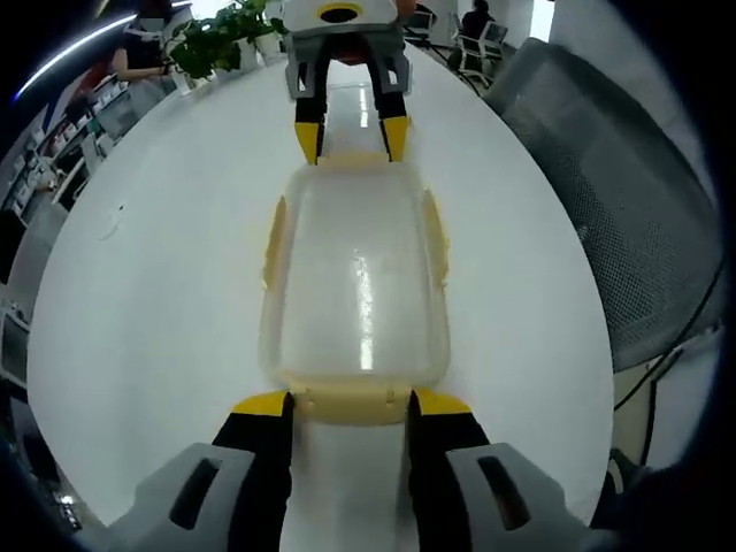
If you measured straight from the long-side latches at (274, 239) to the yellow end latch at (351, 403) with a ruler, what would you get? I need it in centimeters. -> 12.1
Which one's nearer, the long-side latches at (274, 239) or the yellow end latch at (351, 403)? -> yellow end latch
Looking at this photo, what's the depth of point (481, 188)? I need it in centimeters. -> 18.6
